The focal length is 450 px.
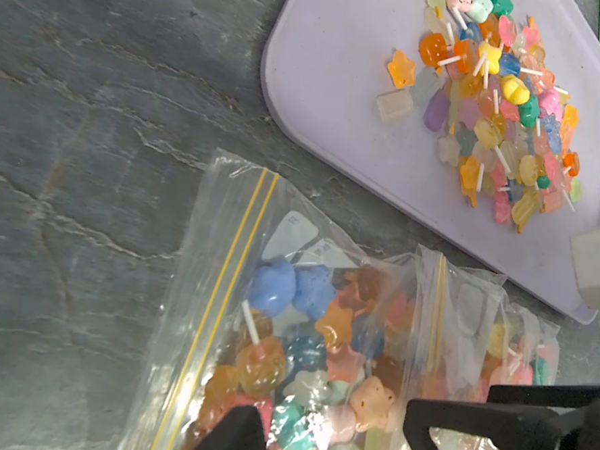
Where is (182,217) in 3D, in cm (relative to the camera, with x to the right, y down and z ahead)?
(-4.5, -0.4, 20.8)

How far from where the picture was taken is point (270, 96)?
0.217 metres

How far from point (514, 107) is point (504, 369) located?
0.576 feet

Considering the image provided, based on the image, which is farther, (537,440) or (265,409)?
(265,409)

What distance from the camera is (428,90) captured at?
0.921 ft

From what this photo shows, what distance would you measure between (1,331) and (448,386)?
0.201 metres

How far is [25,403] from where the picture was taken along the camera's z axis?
184 mm

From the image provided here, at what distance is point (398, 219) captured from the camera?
10.69 inches

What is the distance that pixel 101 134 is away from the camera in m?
0.192

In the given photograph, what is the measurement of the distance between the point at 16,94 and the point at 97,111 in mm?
23

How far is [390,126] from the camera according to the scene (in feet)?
0.867

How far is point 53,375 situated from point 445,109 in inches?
9.17

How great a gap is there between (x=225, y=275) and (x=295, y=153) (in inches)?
2.75

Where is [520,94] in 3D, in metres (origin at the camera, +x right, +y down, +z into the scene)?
(0.157, -0.087, 0.292)

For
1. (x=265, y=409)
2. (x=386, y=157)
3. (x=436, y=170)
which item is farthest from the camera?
(x=436, y=170)

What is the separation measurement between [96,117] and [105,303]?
64 millimetres

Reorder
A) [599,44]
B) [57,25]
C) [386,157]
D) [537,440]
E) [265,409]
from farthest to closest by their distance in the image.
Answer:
1. [599,44]
2. [386,157]
3. [265,409]
4. [57,25]
5. [537,440]

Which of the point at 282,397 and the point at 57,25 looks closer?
the point at 57,25

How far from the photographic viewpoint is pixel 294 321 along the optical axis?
21.7 cm

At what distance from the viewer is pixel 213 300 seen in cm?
19.5

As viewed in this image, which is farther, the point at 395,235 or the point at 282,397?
the point at 395,235

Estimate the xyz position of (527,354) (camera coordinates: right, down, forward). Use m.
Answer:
(0.168, 0.090, 0.318)

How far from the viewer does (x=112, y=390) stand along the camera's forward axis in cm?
19.6
